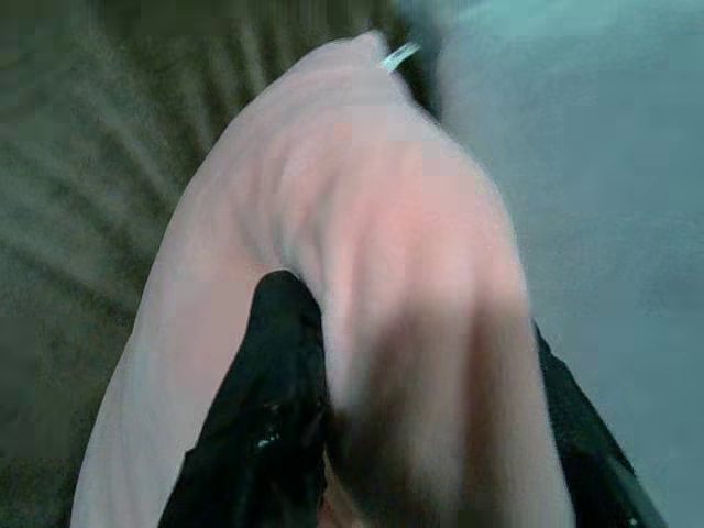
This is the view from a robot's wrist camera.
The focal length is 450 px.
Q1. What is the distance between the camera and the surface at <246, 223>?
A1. 119 mm.

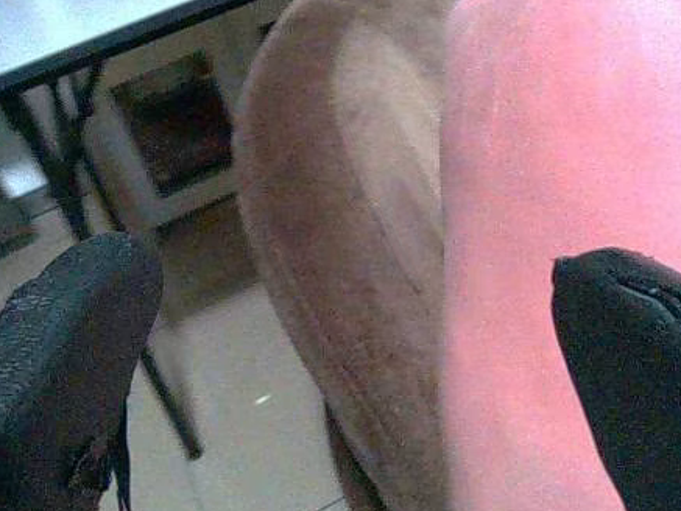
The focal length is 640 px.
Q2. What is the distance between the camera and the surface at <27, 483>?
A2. 62 mm.

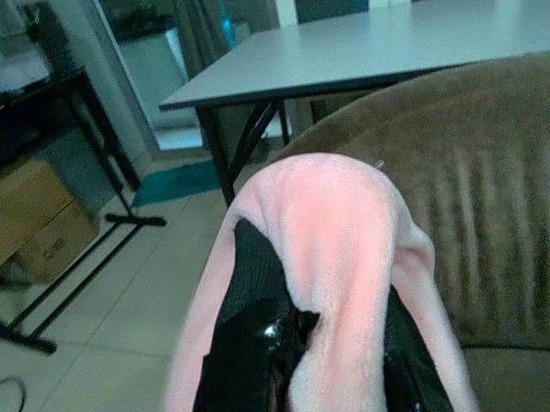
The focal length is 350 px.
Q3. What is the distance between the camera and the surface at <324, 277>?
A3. 63 mm.

